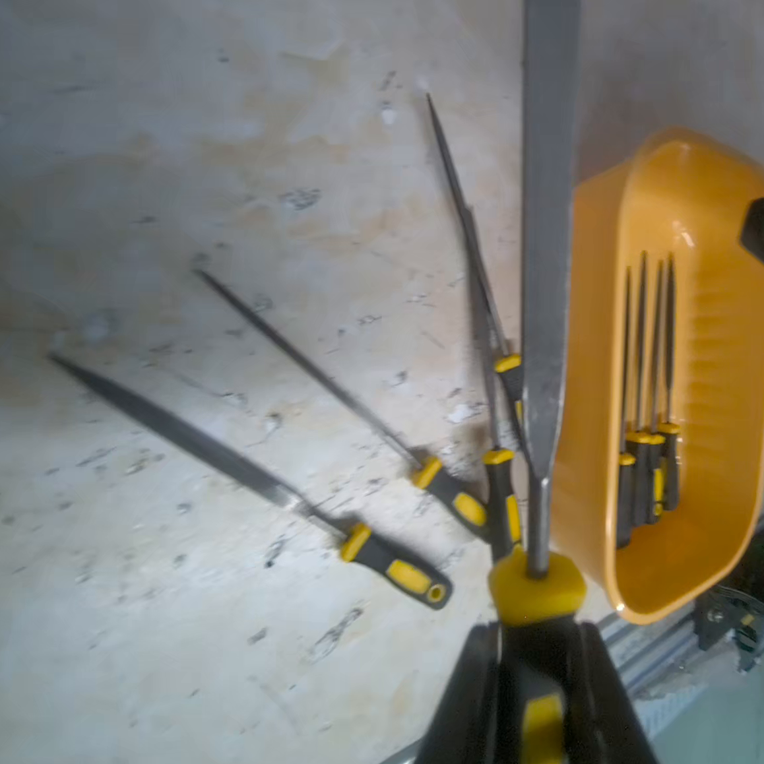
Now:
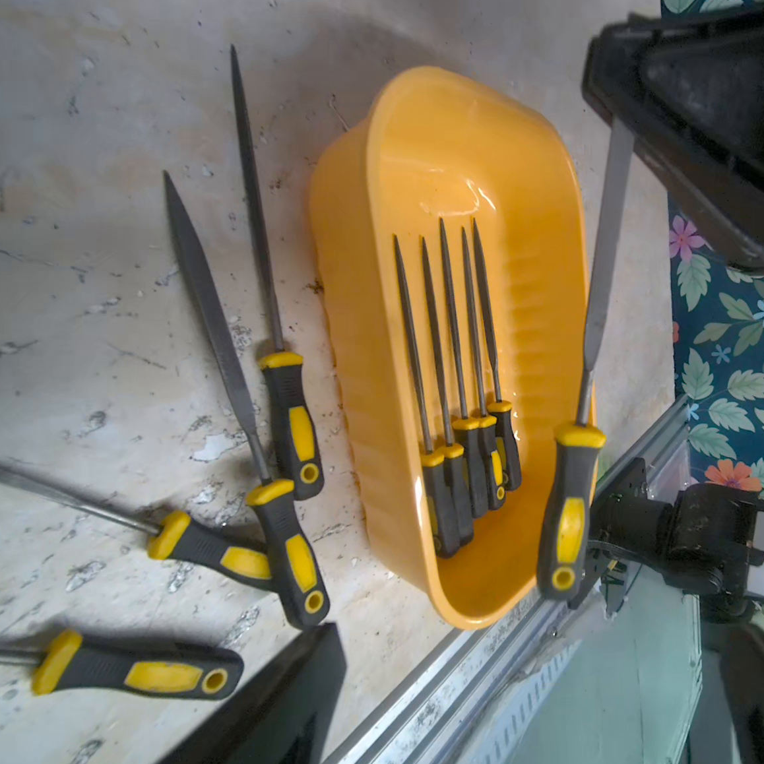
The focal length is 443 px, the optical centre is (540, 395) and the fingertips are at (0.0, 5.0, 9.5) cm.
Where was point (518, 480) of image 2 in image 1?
[675, 502]
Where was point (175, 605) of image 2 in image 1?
[416, 527]
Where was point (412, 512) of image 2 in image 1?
[601, 499]
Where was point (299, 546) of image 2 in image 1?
[513, 504]
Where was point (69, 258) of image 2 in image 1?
[408, 262]
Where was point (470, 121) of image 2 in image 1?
[690, 173]
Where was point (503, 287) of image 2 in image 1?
[688, 317]
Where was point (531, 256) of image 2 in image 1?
[718, 292]
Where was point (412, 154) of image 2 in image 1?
[642, 198]
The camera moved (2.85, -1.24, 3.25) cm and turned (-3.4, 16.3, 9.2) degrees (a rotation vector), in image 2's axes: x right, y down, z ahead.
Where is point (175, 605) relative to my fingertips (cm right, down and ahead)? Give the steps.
Same point in image 1: (416, 527)
Lens distortion: small
With the camera's turn undone = (416, 527) rotated by (3.4, -16.3, -9.2) degrees = (293, 544)
Parallax in x = 293 - 175 = 118 px
Pixels from centre = 293 - 540 = -247 px
Depth = (focal length × move right - pixels from centre × move ahead) / parallax = (443 × 2.85 - (-247) × 3.25) / 118 = (1262.55 - (-802.75)) / 118 = 2065.3 / 118 = 17.5 cm
Right of the camera ≈ -14.4 cm
Down from the camera ≈ 7.8 cm
From the fingertips = (right, down, depth) - fingertips = (-14.4, 7.8, 17.5) - (0.0, 5.0, 9.5) = (-14.4, 2.8, 8.0) cm
Would closing now pinch that exact spot? no
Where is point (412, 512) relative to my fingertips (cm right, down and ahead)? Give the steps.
Same point in image 1: (601, 499)
Lens distortion: small
With the camera's turn undone = (601, 499) rotated by (3.4, -16.3, -9.2) degrees = (488, 470)
Parallax in x = 488 - 412 = 76 px
Pixels from centre = 488 - 540 = -52 px
Depth = (focal length × move right - pixels from centre × move ahead) / parallax = (443 × 2.85 - (-52) × 3.25) / 76 = (1262.55 - (-169)) / 76 = 1431.55 / 76 = 18.8 cm
Right of the camera ≈ -5.4 cm
Down from the camera ≈ 4.7 cm
From the fingertips = (right, down, depth) - fingertips = (-5.4, 4.7, 18.8) - (0.0, 5.0, 9.5) = (-5.4, -0.3, 9.3) cm
Would closing now pinch that exact spot? no
